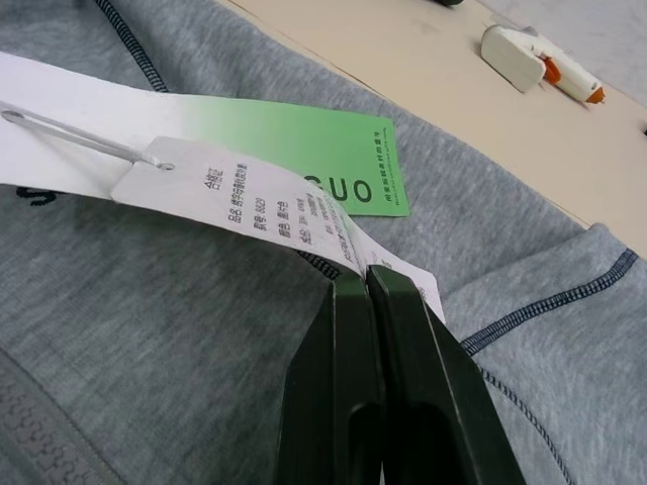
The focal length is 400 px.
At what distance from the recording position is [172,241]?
0.339ft

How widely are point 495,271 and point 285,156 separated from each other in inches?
3.23

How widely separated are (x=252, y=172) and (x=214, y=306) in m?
0.04

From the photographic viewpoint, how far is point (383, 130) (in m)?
0.15

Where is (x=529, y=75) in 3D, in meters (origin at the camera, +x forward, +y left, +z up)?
(0.355, -0.190, 0.152)

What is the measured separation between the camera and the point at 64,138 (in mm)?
89

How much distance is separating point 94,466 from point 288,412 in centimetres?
4.5

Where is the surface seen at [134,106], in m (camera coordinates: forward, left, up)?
(0.112, 0.052, 0.039)

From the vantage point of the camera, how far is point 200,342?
0.311ft

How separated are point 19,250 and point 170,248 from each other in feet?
0.11

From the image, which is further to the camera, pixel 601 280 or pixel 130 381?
pixel 601 280

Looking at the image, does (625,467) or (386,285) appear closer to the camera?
(386,285)

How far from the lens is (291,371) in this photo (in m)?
0.07

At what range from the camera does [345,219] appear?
103 mm

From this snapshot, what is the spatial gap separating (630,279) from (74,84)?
0.616 feet

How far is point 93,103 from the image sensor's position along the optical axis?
4.12 inches

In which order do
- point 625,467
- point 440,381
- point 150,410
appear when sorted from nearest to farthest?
point 440,381 → point 150,410 → point 625,467

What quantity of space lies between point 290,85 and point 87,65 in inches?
2.84

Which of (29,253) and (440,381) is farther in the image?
(29,253)

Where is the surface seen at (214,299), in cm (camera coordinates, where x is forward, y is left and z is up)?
(10.0, 2.6, -1.4)

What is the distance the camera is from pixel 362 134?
5.76 inches

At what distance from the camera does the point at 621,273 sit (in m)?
0.14

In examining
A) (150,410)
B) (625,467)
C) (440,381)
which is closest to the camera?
(440,381)
